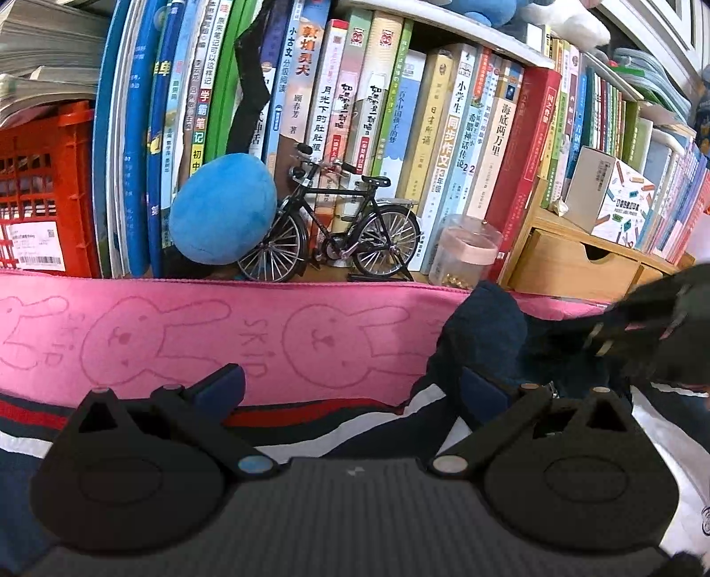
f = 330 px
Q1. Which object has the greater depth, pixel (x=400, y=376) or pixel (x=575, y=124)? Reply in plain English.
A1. In this photo, of pixel (x=400, y=376) and pixel (x=575, y=124), the more distant one is pixel (x=575, y=124).

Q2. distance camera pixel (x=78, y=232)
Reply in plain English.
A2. The range from the camera to pixel (x=78, y=232) is 0.173 meters.

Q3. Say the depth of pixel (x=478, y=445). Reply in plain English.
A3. In this image, the depth of pixel (x=478, y=445) is roughly 0.062 meters.

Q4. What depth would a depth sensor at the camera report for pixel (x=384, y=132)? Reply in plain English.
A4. In this image, the depth of pixel (x=384, y=132) is roughly 0.250 meters.

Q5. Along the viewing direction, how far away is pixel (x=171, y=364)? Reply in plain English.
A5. The estimated depth of pixel (x=171, y=364) from the camera is 0.162 meters.

